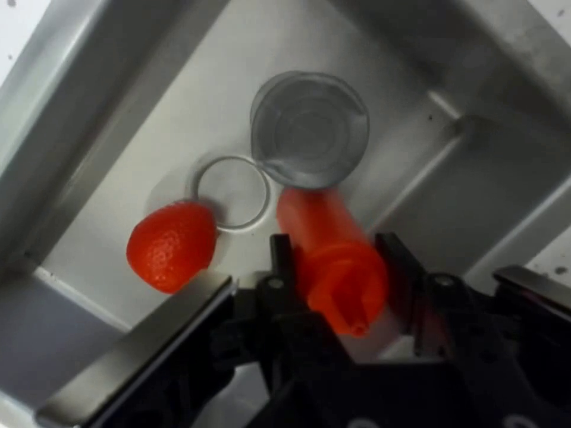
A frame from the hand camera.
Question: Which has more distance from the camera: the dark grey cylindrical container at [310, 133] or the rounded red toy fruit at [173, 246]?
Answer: I think the rounded red toy fruit.

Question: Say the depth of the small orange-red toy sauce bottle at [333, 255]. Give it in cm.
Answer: That's 14.5 cm.

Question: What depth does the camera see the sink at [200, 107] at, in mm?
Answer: It's about 211 mm away.

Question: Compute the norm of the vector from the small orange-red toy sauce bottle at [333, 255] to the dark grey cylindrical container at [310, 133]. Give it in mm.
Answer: It comes to 42 mm.

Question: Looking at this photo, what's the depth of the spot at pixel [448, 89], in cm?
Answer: Maybe 20.1 cm.

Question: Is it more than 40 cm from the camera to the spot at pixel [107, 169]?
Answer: Nope

